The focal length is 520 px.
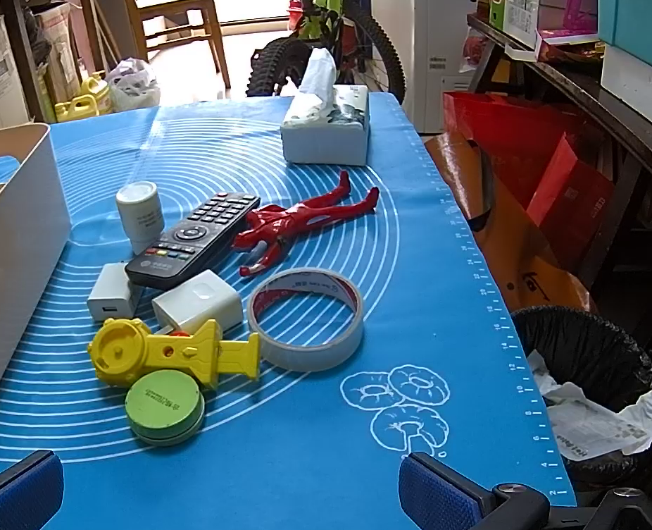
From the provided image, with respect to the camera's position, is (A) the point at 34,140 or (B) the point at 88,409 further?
(A) the point at 34,140

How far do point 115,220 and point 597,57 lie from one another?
3.028 feet

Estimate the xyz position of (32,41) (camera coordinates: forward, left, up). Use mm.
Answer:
(1406, 899, 760)

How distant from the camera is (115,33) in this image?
6.693 feet

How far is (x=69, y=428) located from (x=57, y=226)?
0.213 metres

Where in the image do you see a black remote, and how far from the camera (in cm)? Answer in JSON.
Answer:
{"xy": [196, 250], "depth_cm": 40.7}

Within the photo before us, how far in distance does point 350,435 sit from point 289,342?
8.9 cm

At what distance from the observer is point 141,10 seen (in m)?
1.935

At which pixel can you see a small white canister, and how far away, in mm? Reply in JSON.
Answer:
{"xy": [140, 215], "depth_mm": 428}

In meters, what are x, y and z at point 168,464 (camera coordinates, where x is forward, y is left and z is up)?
(0.287, 0.092, -0.118)

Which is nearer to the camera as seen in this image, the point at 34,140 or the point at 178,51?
the point at 34,140

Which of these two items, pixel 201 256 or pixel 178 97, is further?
pixel 178 97

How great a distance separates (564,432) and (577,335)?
156 millimetres

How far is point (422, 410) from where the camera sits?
12.69 inches

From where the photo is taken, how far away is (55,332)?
14.93 inches

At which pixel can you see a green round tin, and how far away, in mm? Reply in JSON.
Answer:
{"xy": [166, 407], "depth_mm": 300}

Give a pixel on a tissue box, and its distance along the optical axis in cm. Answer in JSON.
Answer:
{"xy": [327, 130], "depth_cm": 55.9}

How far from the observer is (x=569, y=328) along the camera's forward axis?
67.2 centimetres

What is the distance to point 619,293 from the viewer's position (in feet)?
2.693

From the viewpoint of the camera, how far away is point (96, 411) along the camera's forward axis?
0.318m

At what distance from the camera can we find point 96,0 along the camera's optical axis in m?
1.897
